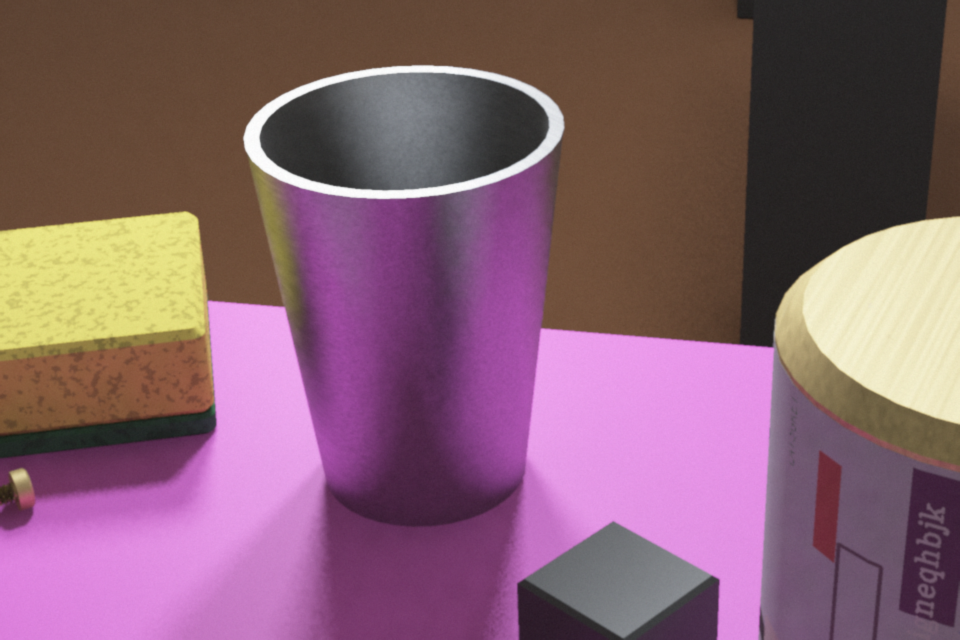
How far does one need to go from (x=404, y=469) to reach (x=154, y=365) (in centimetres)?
7.4

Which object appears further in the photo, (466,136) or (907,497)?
(466,136)

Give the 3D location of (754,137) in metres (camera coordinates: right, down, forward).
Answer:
(0.223, -0.148, 1.463)

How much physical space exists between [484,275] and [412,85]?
63mm

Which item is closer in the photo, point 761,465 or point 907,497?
point 907,497

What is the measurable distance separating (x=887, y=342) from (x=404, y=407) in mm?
149

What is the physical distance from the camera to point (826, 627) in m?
0.273

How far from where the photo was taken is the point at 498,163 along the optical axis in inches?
16.42

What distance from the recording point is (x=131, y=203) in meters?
2.015

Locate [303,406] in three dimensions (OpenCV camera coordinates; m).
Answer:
(-0.045, 0.022, 0.459)

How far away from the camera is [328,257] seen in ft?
1.224

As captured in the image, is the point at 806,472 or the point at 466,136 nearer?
the point at 806,472

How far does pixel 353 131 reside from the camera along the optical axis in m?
0.419

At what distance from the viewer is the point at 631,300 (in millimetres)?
1785

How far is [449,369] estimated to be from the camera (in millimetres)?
387

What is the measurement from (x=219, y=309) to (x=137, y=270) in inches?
1.81

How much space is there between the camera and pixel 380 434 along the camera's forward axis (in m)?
0.398
